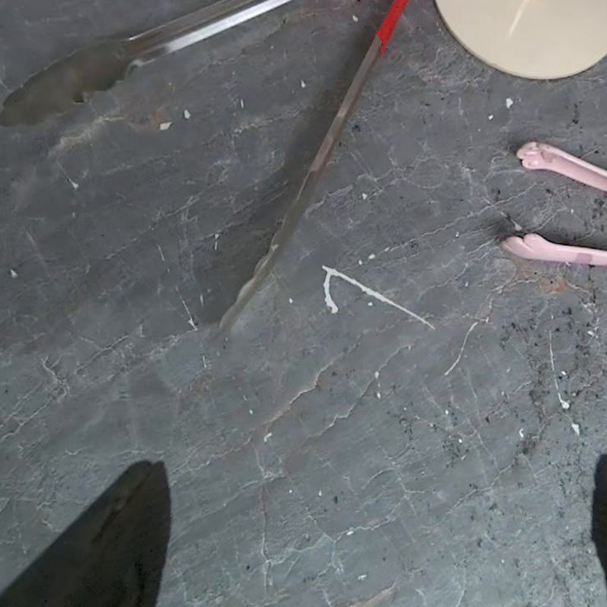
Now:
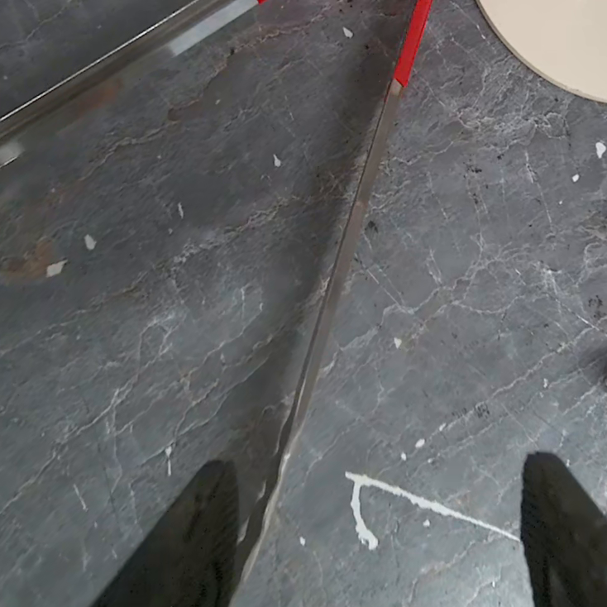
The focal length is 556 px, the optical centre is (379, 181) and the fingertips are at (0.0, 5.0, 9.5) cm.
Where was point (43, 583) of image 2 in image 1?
[132, 297]
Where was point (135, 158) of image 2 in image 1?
[219, 72]
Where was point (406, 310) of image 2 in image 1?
[372, 178]
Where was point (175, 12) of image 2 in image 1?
out of view
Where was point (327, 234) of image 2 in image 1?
[328, 126]
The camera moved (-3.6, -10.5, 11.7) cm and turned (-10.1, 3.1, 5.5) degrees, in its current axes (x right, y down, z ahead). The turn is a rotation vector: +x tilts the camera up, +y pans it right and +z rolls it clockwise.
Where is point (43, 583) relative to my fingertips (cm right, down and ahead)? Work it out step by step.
Match in image 1: (132, 297)
Lens distortion: small
Corrected for the turn = (132, 297) rotated by (10.1, -3.1, -5.5) degrees = (109, 224)
Disparity in y = 224 - 583 = -359 px
Pixels from centre = 224 - 181 = 43 px
Depth = (focal length * move down - pixels from centre * move ahead) / disparity = (556 * (-10.5) - 43 * 11.7) / (-359) = (-5838 - 503.1) / (-359) = -6341.1 / (-359) = 17.7 cm
Right of the camera: about -10.7 cm
Down from the camera: about 12.0 cm
From the fingertips = (right, down, depth) - fingertips = (-10.7, 12.0, 17.7) - (0.0, 5.0, 9.5) = (-10.7, 7.0, 8.2) cm
Between the fingers? no
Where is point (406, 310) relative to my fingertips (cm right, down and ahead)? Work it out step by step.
Match in image 1: (372, 178)
Lens distortion: small
Corrected for the turn = (372, 178) rotated by (10.1, -3.1, -5.5) degrees = (336, 81)
Disparity in y = 81 - 310 = -229 px
Pixels from centre = 81 - 181 = -100 px
Depth = (focal length * move down - pixels from centre * move ahead) / disparity = (556 * (-10.5) - (-100) * 11.7) / (-229) = (-5838 - (-1170)) / (-229) = -4668 / (-229) = 20.4 cm
Right of the camera: about 1.0 cm
Down from the camera: about 4.4 cm
From the fingertips = (right, down, depth) - fingertips = (1.0, 4.4, 20.4) - (0.0, 5.0, 9.5) = (1.0, -0.6, 10.9) cm
Between the fingers? no
